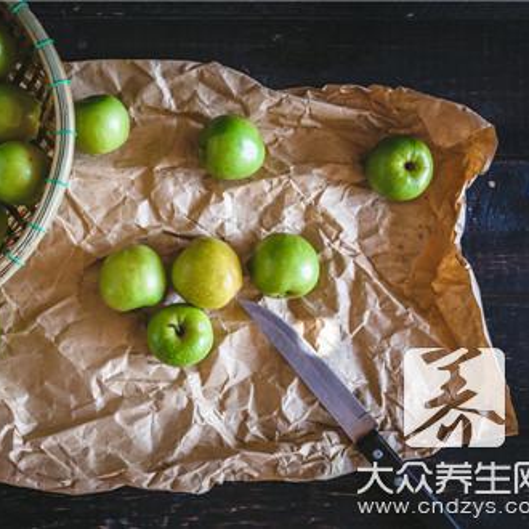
How much jaw opening does the metal blade located at (313,372) require?

25 mm

Estimate the physical length of the metal blade located at (313,372) from the picture.

167 mm

The metal blade located at (313,372) — depth?

1083 mm

How far does the camera sit from the crumpled brown paper?

1095 mm

